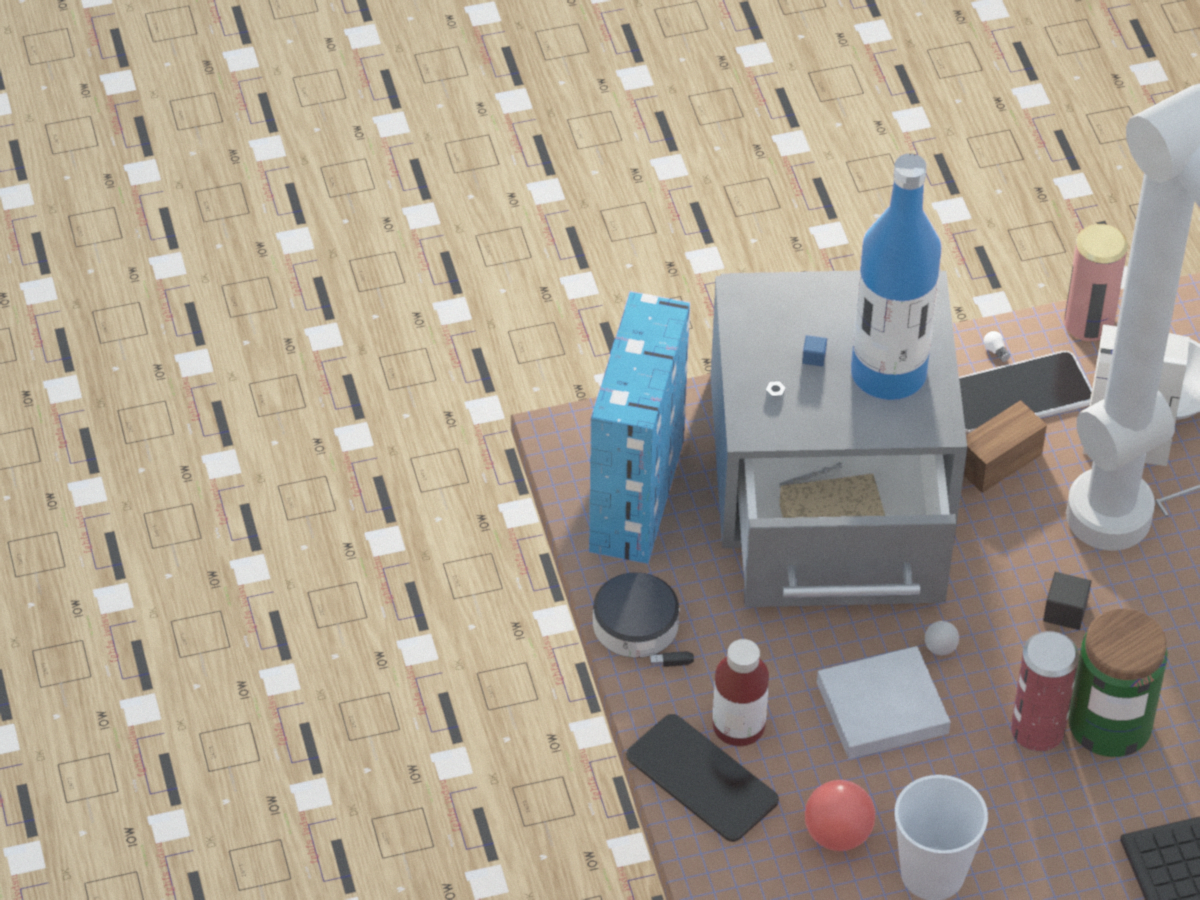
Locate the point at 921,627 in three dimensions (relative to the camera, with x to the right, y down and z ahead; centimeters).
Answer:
(31.9, 17.6, 389.3)

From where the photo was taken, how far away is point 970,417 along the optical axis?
4.049 meters

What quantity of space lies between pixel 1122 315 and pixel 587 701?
1.107m

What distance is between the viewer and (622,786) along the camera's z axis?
14.865ft

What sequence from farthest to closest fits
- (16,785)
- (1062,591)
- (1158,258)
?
(16,785) > (1062,591) > (1158,258)

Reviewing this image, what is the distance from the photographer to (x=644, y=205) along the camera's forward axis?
508.9 centimetres

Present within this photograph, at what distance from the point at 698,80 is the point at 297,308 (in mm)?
654

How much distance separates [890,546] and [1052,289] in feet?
4.133

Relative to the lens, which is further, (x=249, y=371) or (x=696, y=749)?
(x=249, y=371)

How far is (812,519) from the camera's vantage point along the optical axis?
3795 millimetres

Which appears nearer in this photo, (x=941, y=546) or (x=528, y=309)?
(x=941, y=546)

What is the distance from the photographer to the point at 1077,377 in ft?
13.397

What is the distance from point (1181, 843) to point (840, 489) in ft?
1.659

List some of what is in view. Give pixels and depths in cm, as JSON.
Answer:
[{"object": "ball", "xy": [839, 815], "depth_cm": 368.2}, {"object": "block", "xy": [1003, 446], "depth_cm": 397.4}]

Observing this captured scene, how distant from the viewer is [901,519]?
3.796 metres

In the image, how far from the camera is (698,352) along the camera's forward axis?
493.6cm

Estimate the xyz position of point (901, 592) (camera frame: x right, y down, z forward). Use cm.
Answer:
(29.4, 13.9, 382.0)

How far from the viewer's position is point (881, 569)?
3848mm
